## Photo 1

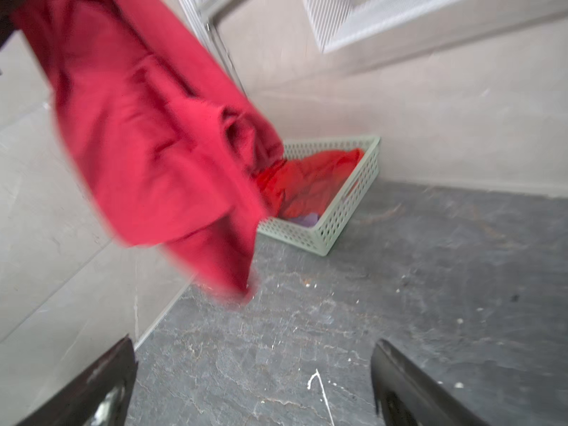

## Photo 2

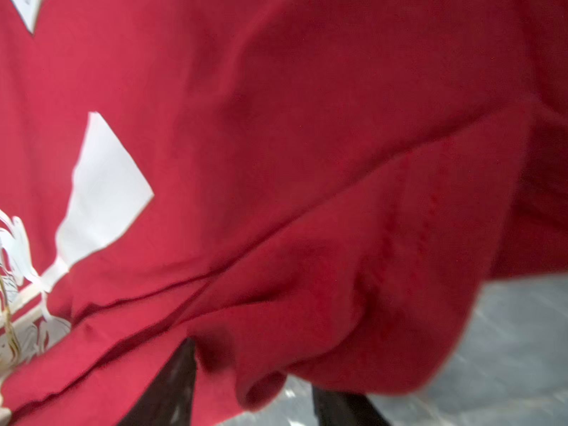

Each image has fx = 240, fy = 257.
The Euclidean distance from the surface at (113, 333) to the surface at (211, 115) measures 11.5 centimeters.
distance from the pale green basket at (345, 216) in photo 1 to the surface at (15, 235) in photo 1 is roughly 60.2 centimeters
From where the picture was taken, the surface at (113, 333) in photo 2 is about 11.4 centimeters away.
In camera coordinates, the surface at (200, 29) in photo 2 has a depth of 7.6 centimeters.
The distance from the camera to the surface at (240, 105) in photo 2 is 8.0 centimeters.
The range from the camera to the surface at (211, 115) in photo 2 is 8.2 centimeters.
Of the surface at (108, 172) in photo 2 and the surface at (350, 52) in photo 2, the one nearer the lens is the surface at (350, 52) in photo 2.
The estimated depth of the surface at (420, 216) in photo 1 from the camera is 44.6 centimeters.
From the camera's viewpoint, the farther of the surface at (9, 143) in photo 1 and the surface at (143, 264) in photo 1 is the surface at (143, 264) in photo 1.
